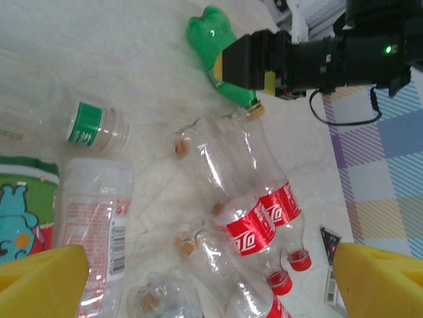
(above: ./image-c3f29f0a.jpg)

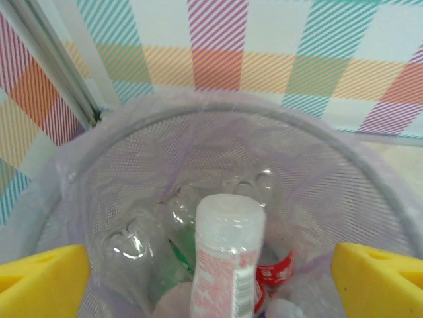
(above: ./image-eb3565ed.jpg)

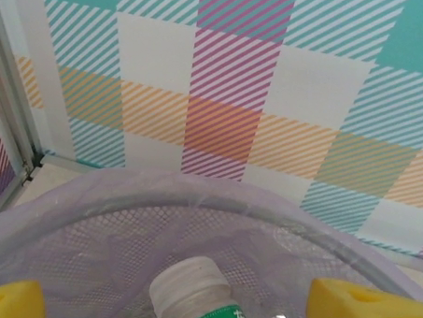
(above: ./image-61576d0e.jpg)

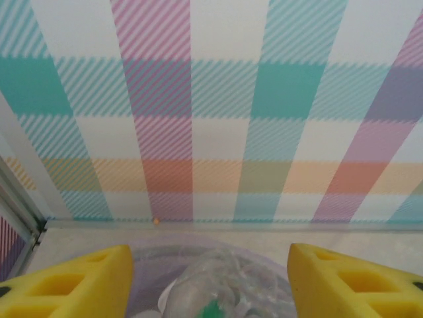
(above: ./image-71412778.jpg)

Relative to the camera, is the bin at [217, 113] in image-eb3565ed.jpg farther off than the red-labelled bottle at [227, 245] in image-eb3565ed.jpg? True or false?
true

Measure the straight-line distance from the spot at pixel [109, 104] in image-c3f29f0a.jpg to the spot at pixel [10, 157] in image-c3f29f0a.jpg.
approx 0.129 meters

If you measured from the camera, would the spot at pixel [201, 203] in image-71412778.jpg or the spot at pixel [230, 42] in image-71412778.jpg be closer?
The spot at pixel [230, 42] in image-71412778.jpg sits closer.

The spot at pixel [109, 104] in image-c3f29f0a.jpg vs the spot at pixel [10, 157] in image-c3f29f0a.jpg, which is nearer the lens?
It's the spot at pixel [10, 157] in image-c3f29f0a.jpg.

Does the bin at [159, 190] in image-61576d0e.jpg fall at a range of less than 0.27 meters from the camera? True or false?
true

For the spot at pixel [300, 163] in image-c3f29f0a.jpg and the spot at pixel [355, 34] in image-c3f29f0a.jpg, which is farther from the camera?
The spot at pixel [300, 163] in image-c3f29f0a.jpg sits farther back.

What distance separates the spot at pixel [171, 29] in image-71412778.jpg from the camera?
0.300 meters from the camera.

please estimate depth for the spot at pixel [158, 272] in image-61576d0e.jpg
Its depth is about 0.222 meters.

